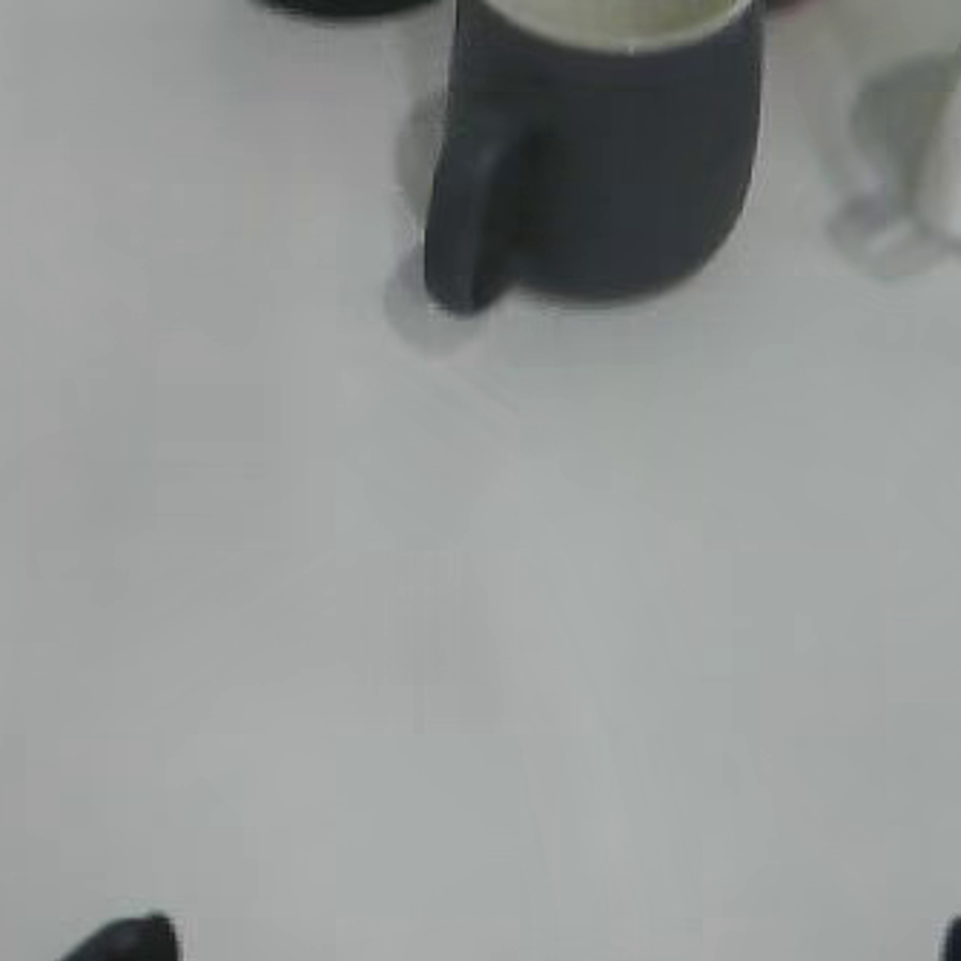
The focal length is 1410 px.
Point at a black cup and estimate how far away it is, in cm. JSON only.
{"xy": [606, 116], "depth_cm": 33.9}
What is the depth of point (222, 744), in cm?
32.3
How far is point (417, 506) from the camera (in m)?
0.36
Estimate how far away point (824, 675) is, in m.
0.34
